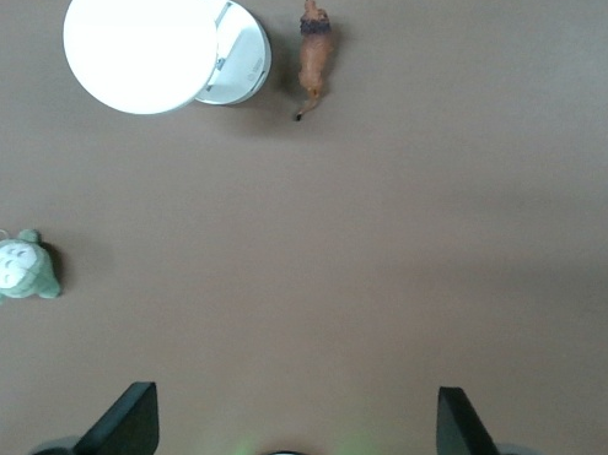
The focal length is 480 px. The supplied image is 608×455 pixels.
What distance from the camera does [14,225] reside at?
675 millimetres

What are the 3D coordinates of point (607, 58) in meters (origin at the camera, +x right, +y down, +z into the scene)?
(0.353, -0.197, 0.534)

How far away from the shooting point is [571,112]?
0.553m

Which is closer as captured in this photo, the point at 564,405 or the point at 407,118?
the point at 407,118

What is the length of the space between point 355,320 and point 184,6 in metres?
0.435

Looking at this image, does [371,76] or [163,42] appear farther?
[371,76]

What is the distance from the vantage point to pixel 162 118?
61.6cm

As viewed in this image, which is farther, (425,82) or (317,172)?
(317,172)

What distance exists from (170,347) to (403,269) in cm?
35.1

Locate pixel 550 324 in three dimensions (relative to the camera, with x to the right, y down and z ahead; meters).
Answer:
(0.329, 0.130, 0.615)

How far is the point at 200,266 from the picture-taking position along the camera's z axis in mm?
656

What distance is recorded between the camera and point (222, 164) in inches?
24.42

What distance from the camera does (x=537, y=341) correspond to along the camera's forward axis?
0.622 m

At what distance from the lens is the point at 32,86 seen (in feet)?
2.057

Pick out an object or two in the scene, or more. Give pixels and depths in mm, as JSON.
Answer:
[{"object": "plush", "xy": [14, 271], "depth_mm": 623}, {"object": "lamp", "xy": [141, 41], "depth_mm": 375}, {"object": "lion statue", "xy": [315, 53], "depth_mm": 522}]

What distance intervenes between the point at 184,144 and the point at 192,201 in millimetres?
75

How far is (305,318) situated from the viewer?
2.147ft

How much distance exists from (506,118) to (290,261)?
0.326 m
